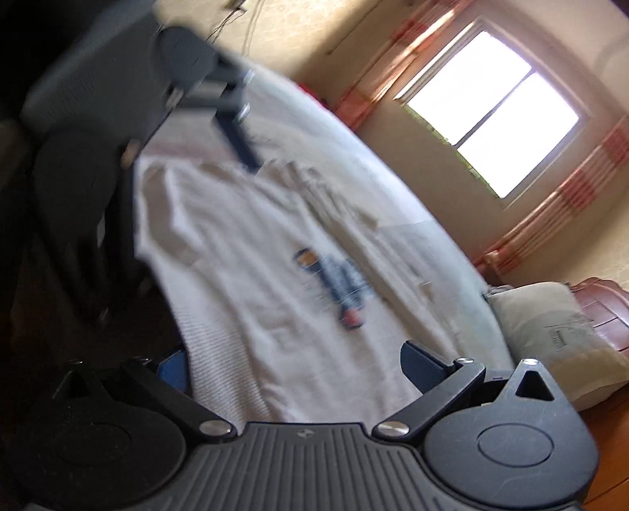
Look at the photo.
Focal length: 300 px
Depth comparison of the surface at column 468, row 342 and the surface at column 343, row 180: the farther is the surface at column 343, row 180.
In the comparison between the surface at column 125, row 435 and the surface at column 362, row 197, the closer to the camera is the surface at column 125, row 435.
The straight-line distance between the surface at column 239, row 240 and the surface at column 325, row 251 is 13 cm.
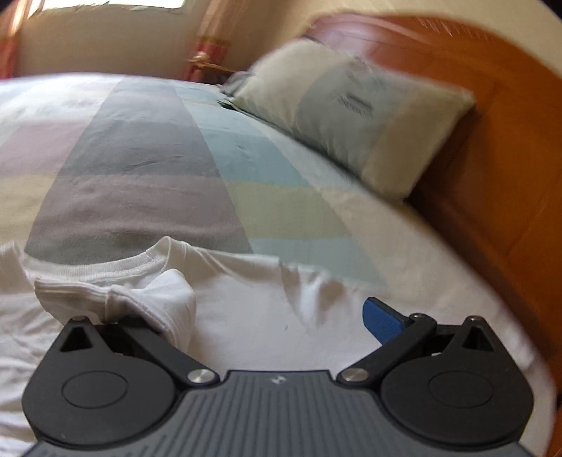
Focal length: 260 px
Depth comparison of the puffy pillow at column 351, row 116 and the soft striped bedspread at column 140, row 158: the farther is the puffy pillow.
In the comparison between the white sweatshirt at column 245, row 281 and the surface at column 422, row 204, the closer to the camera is the white sweatshirt at column 245, row 281.
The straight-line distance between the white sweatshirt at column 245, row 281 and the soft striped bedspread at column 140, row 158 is 26 cm.
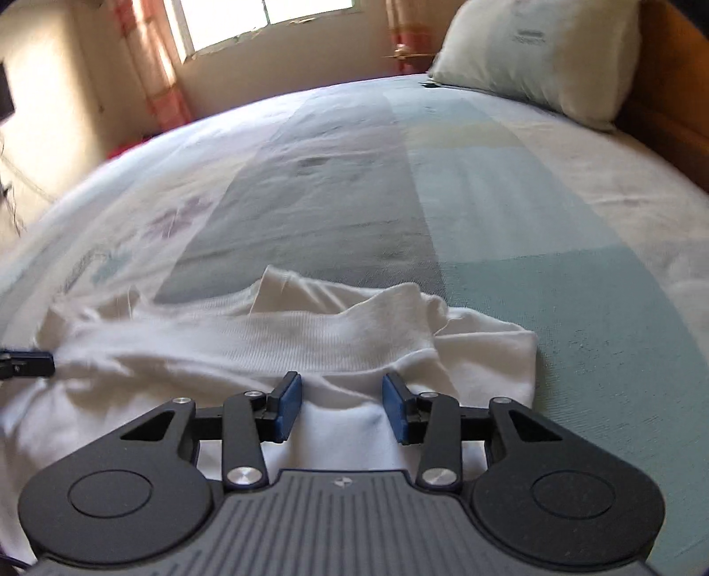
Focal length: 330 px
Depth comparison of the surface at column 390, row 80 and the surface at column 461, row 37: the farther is the surface at column 390, row 80.
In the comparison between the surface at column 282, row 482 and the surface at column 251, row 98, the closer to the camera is the surface at column 282, row 482.
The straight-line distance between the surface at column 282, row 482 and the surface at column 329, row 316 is 14 cm.
